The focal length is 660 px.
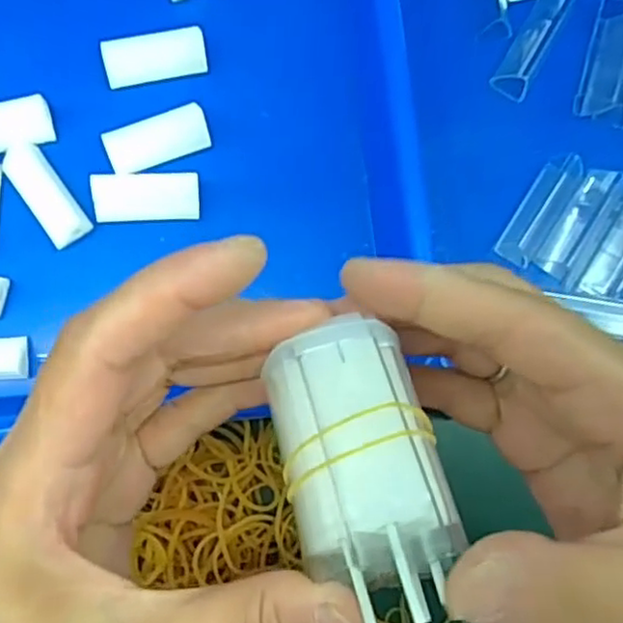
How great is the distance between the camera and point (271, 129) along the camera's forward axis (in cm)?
30.8

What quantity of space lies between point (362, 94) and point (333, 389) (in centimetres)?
18.5

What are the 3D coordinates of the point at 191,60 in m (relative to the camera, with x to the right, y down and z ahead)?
(-0.056, -0.115, 0.304)

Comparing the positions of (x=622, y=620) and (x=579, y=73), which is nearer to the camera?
(x=622, y=620)

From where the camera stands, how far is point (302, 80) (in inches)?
12.15

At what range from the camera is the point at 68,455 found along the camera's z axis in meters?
0.136

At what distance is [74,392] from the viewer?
0.439ft

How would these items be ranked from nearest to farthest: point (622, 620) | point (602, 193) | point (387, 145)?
point (622, 620) < point (387, 145) < point (602, 193)

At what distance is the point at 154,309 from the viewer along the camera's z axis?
13.5 centimetres

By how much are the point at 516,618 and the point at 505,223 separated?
0.720 ft

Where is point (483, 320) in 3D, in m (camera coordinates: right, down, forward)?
(0.042, 0.002, 0.164)

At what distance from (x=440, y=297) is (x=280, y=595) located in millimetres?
80

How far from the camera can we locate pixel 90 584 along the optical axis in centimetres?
14.5

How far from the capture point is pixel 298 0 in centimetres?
31.2

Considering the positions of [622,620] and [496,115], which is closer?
[622,620]

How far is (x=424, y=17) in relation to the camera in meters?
0.336

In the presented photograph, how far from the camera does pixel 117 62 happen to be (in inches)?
11.59

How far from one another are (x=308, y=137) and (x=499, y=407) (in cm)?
16.1

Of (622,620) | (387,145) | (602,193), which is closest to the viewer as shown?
(622,620)

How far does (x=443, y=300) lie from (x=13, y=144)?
0.211 meters

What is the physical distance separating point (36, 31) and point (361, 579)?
0.286 m

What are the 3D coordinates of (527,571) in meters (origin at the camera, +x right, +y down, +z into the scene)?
(0.044, 0.054, 0.138)
